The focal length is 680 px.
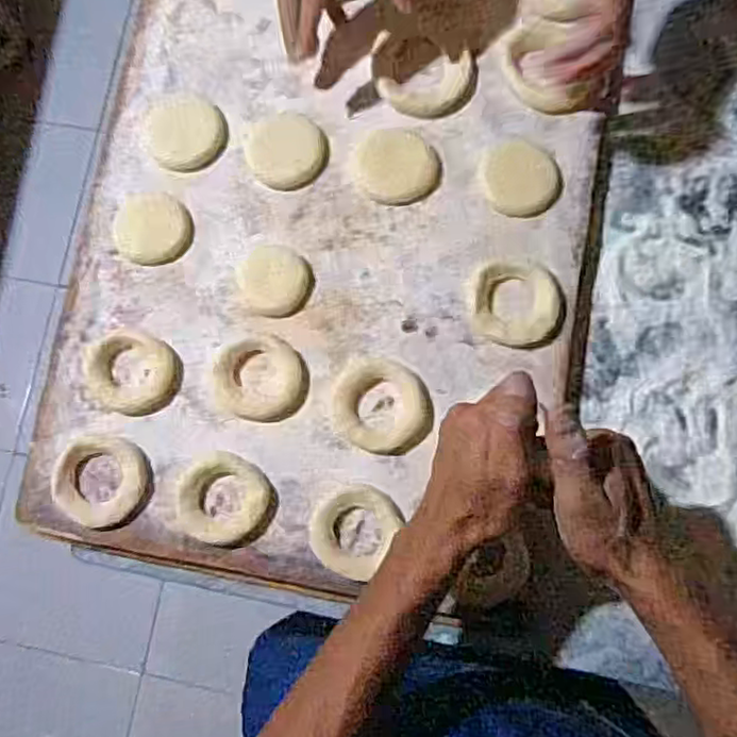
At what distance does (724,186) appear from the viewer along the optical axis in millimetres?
624

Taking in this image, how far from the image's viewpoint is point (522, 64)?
0.62m

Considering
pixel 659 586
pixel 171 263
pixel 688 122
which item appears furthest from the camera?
pixel 688 122

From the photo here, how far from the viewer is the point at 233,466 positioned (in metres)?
0.54

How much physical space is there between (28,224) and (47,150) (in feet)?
0.63

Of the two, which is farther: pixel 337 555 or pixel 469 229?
pixel 469 229

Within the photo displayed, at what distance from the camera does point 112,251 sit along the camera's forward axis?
1.881ft

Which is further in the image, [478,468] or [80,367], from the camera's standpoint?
[80,367]

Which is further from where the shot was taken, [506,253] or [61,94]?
[61,94]

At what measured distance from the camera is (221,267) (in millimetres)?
579

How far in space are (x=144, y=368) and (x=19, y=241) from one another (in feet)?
4.14

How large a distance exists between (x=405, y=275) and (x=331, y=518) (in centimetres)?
20.8

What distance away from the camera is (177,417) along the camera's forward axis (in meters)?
0.55

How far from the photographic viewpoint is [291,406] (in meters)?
0.55

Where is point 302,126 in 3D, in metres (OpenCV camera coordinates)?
(-0.059, -0.209, 0.602)

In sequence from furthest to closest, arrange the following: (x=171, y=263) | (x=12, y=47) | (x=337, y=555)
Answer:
(x=12, y=47) > (x=171, y=263) > (x=337, y=555)

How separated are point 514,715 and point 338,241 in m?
0.39

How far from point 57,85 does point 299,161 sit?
1.45m

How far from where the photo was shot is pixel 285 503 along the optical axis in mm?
536

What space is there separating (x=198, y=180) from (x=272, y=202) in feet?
0.23

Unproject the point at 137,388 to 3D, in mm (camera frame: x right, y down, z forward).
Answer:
(-193, 17, 553)

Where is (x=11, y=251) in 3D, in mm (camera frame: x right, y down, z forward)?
(-855, -280, 1577)

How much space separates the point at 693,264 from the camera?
60.6 centimetres
